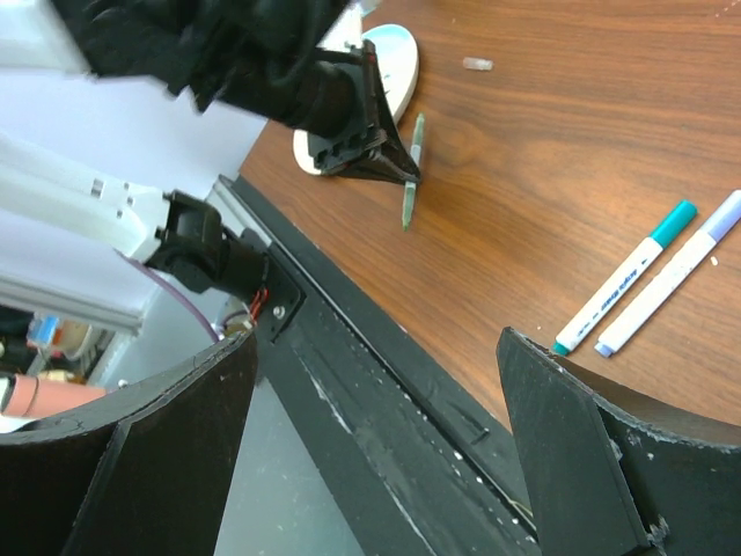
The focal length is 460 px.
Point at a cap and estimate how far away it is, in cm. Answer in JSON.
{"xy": [680, 217], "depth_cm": 27.8}
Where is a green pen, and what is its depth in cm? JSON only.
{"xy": [410, 188], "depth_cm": 44.8}
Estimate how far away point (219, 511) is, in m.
0.115
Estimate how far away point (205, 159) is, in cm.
75.3
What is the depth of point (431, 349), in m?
0.380
